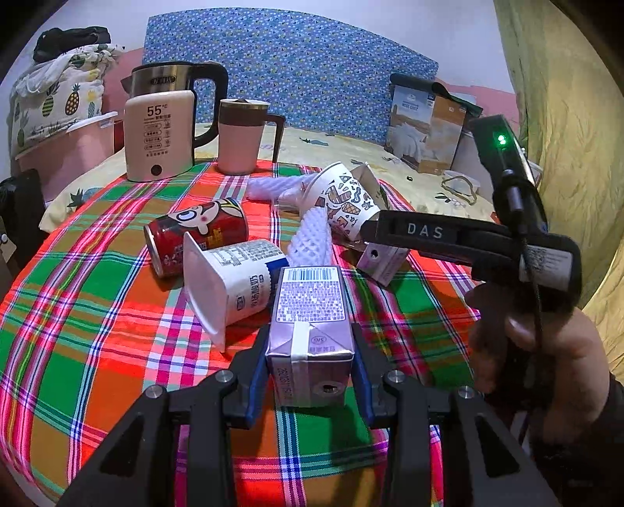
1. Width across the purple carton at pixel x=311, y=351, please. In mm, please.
35 mm
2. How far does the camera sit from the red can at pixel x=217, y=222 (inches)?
7.2 in
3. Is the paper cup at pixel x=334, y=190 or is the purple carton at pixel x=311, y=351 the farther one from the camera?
the paper cup
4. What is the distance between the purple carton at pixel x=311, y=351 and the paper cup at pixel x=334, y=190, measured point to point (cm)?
19.9 cm
